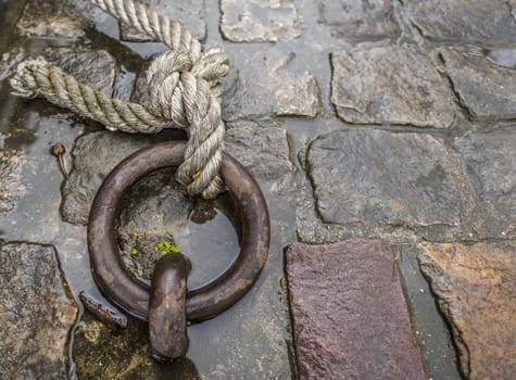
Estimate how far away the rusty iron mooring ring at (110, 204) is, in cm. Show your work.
Endpoints: (87, 231), (270, 231)
Physical size: about 16.7 cm
Size in the image = 270 - 87 = 183 px
Focal length: about 440 px
Depth = focal length * physical size / size in the image = 440 * 16.7 / 183 = 40.2 cm
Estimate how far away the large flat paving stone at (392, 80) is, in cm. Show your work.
Endpoints: (331, 87), (452, 93)
Physical size: about 15.6 cm
Size in the image = sqrt((452 - 331)^2 + (93 - 87)^2) = 121 px
Depth = focal length * physical size / size in the image = 440 * 15.6 / 121 = 56.7 cm
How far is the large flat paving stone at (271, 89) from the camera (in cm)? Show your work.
Endpoints: (223, 86), (318, 87)
Physical size: about 11.8 cm
Size in the image = sqrt((318 - 223)^2 + (87 - 86)^2) = 95 px
Depth = focal length * physical size / size in the image = 440 * 11.8 / 95 = 54.7 cm
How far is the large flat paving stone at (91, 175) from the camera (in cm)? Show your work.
Endpoints: (130, 134), (63, 220)
Physical size: about 11.8 cm
Size in the image = sqrt((130 - 63)^2 + (220 - 134)^2) = 109 px
Depth = focal length * physical size / size in the image = 440 * 11.8 / 109 = 47.6 cm
